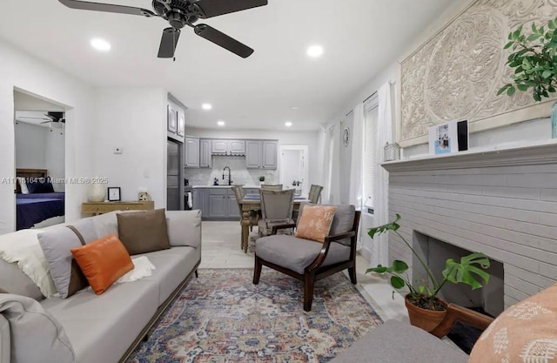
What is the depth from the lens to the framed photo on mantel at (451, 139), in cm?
189.4
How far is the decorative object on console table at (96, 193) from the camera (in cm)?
383.2
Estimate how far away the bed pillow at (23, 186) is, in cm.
506.4
